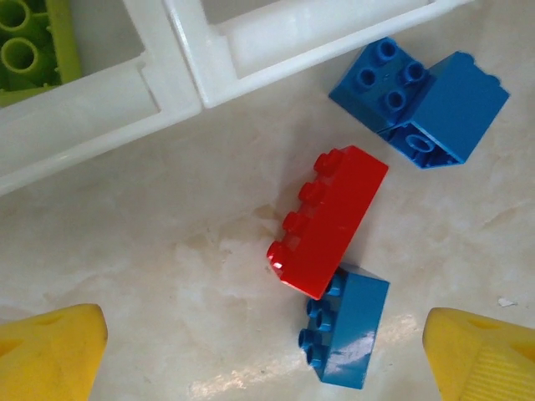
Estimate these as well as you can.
If the robot must leave behind whichever item appears nearer the top of the photo, which of the red brick seen at (x=328, y=219) or the blue brick seen at (x=347, y=326) does it take?
A: the blue brick B: the red brick
Answer: A
If the image is read out row by row starting from the top, is the red brick seen at (x=328, y=219) reached before the blue brick seen at (x=347, y=326)?
A: yes B: no
Answer: A
